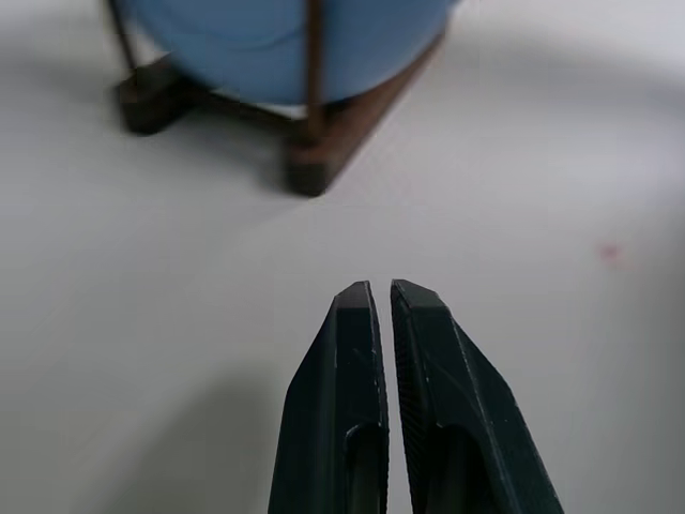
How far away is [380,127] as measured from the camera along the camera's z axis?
224 mm

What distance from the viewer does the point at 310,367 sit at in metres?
0.070

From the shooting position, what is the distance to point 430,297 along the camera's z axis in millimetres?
84

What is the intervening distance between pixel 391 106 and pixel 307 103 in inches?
3.18

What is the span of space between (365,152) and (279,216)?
60 millimetres

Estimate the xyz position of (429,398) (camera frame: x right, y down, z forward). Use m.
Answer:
(0.013, 0.021, 0.062)

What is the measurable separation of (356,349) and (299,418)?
15 mm

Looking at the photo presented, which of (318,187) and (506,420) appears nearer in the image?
(506,420)

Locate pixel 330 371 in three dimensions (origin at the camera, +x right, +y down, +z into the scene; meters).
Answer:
(-0.002, 0.018, 0.067)

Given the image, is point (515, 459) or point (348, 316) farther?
point (348, 316)

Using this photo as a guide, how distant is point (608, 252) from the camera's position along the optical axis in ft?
0.588

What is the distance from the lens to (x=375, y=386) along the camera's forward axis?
64 millimetres

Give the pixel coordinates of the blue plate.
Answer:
[280,48]

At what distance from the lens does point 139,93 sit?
0.634 ft

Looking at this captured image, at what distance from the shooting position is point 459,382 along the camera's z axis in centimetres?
6.4

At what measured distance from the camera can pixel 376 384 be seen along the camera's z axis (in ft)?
0.211

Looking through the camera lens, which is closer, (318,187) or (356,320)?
(356,320)
